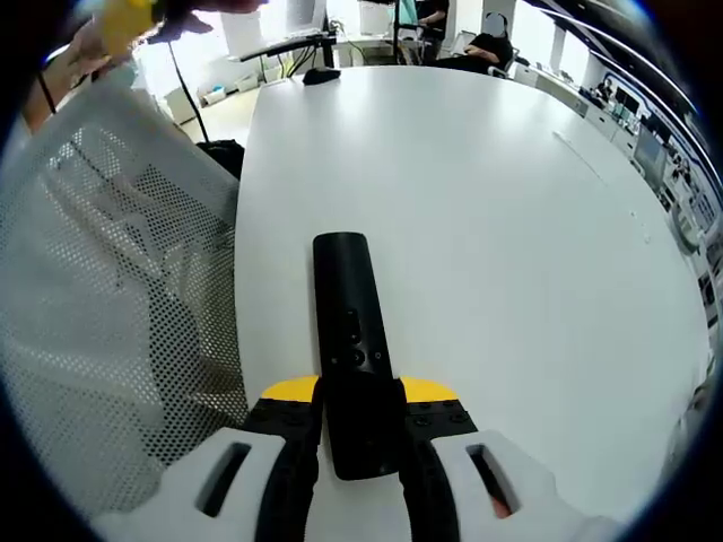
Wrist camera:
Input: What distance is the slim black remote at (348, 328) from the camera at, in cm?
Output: The camera is separated from the slim black remote at (348, 328) by 12.0 centimetres.
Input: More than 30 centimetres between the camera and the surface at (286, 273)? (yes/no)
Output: No.
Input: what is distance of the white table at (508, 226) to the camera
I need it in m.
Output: From the viewpoint of this photo, the white table at (508, 226) is 0.175 metres away.
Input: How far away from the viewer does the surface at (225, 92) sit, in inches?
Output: The surface at (225, 92) appears at a camera distance of 113.3 inches.
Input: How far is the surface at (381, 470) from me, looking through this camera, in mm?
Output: From the lens, the surface at (381, 470) is about 86 millimetres away.
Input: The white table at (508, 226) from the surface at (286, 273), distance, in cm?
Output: Going straight from the white table at (508, 226) to the surface at (286, 273) covers 18.7 centimetres.
